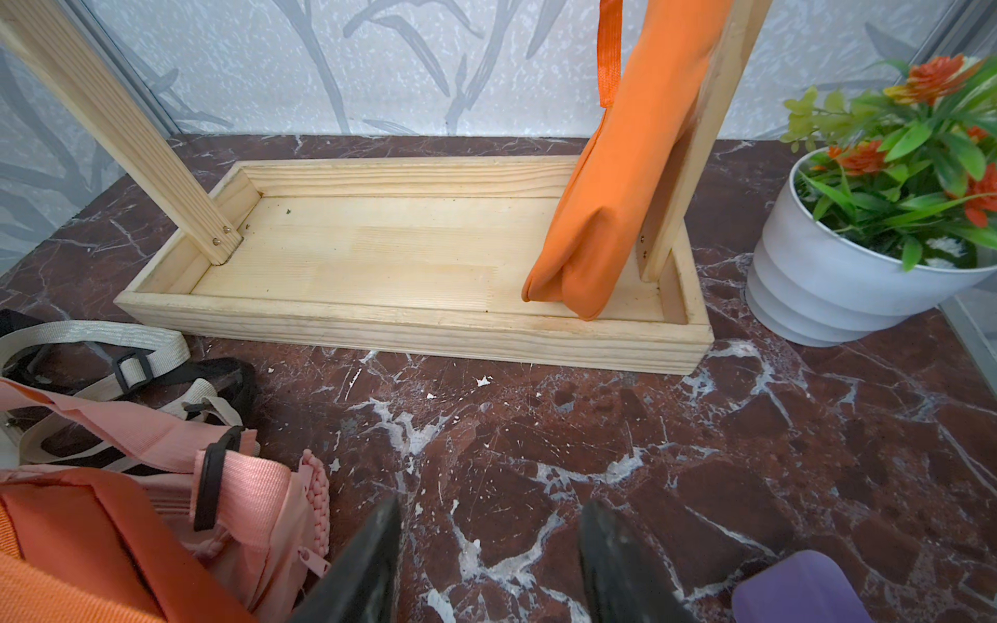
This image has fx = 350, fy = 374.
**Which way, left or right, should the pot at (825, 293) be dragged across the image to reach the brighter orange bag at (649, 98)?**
left

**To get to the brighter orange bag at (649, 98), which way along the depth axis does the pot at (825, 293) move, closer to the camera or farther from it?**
closer

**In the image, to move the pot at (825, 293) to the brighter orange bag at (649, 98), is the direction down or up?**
up

